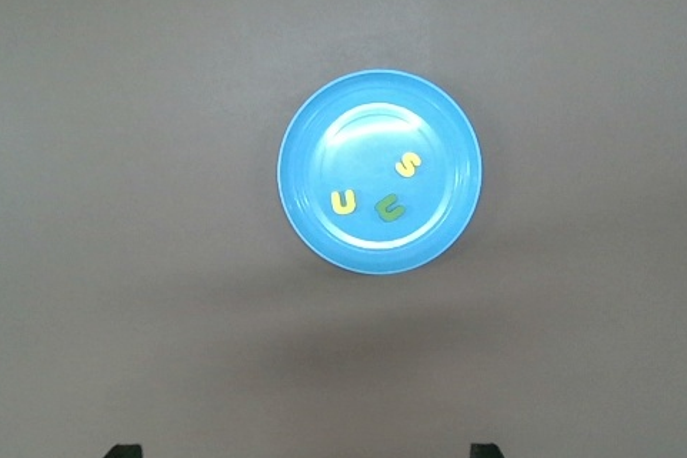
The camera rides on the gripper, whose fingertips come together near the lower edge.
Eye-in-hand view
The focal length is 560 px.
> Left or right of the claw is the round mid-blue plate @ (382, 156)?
right
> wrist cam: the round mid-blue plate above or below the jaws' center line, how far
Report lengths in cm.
up by 11.8 centimeters
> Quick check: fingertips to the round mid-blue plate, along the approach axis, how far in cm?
39.9 centimeters
